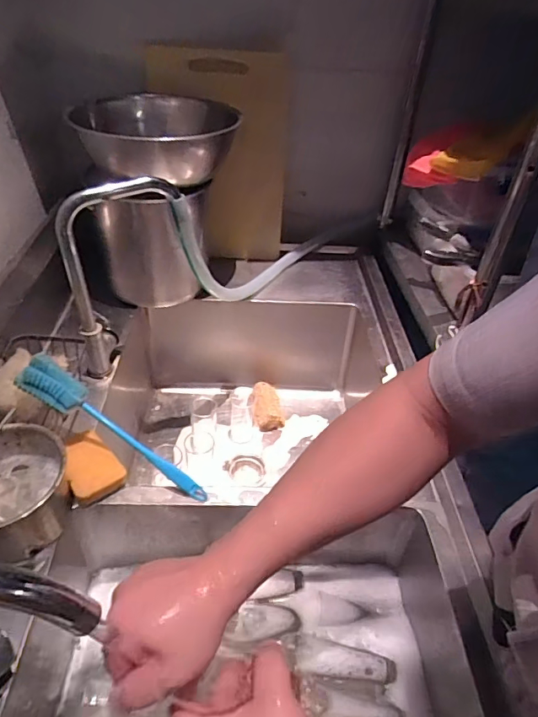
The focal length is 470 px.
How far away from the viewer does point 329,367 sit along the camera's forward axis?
4.392 ft

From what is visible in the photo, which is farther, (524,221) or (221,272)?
(221,272)

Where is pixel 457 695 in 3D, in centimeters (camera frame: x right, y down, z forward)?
(26.8, 48.0, 67.5)

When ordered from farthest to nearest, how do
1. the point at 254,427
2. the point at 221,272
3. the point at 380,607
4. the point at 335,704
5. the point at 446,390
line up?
1. the point at 221,272
2. the point at 254,427
3. the point at 380,607
4. the point at 335,704
5. the point at 446,390

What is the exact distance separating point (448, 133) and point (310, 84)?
0.369 metres

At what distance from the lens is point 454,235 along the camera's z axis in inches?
38.53

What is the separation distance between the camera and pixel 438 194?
1.209 m

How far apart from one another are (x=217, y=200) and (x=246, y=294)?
40.5 centimetres

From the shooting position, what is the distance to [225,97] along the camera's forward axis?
4.000ft

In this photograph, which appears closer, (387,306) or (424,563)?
(424,563)

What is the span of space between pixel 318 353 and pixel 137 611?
0.977 meters

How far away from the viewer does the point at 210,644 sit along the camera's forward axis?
1.143ft

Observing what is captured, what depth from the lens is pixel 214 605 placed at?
36.2 cm

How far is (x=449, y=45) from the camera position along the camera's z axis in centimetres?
101.4

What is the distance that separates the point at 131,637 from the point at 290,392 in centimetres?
94.3

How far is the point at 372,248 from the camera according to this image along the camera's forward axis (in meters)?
1.336

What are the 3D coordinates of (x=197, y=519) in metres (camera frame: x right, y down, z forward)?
(-0.108, 0.245, 0.721)

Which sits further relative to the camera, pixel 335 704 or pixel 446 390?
pixel 335 704

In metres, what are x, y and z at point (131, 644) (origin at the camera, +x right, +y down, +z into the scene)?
(-0.098, 0.205, 0.340)

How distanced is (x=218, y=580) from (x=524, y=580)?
236 millimetres

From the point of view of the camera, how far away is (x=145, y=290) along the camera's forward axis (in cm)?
123.6

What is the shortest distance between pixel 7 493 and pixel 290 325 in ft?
2.418

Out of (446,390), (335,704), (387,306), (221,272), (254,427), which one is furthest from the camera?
(221,272)
